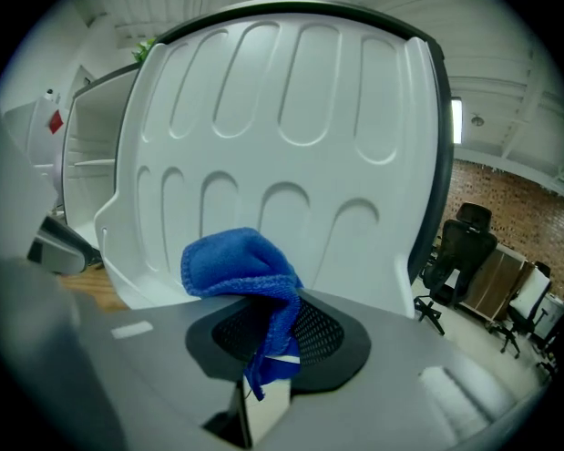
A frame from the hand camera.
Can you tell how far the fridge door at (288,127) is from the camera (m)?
It's 0.091m away.
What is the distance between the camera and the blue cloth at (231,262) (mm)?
About 92mm from the camera.
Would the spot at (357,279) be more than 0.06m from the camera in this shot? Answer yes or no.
yes
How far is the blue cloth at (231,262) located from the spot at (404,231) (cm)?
Roughly 14.1cm in a straight line.
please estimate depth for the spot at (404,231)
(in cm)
Its depth is about 9.5cm.
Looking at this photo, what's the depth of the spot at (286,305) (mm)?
Approximately 91mm.
